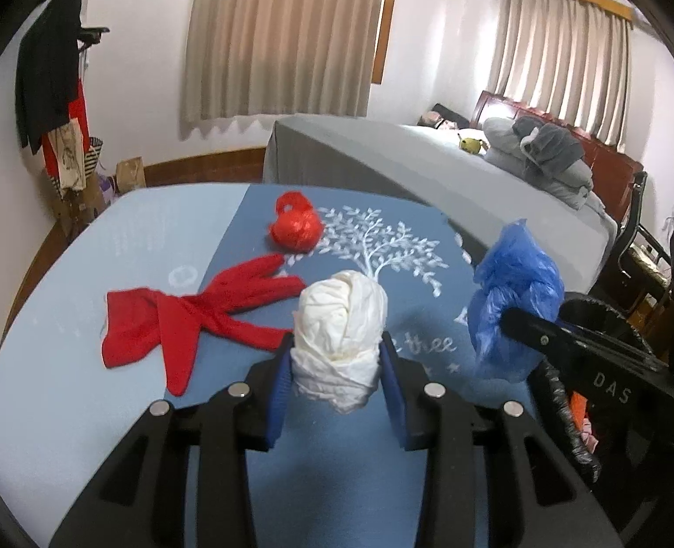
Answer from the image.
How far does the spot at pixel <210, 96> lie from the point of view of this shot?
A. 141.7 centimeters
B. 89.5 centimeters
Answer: A
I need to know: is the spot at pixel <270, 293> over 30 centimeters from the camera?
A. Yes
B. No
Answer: B
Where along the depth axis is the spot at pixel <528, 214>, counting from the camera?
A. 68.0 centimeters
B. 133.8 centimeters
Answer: A
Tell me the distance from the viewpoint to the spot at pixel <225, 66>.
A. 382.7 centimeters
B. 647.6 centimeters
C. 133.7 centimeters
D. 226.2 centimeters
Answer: C
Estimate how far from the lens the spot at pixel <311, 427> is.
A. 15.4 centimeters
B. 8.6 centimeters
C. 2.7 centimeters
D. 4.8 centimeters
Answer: A
